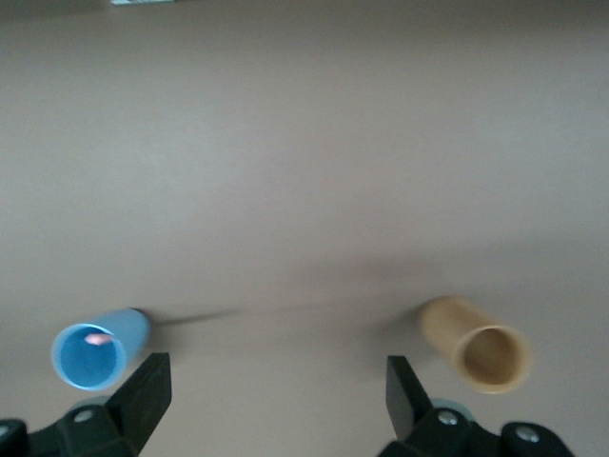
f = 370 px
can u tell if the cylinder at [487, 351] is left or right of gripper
right

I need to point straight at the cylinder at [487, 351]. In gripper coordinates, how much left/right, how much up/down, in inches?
right 9.1 in and down 4.7 in

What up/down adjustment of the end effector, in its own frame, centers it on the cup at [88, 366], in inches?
down 5.6 in

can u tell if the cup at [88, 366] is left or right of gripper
left

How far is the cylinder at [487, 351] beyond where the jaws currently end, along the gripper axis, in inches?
10.4 in

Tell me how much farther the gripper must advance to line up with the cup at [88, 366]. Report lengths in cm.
28.0 cm

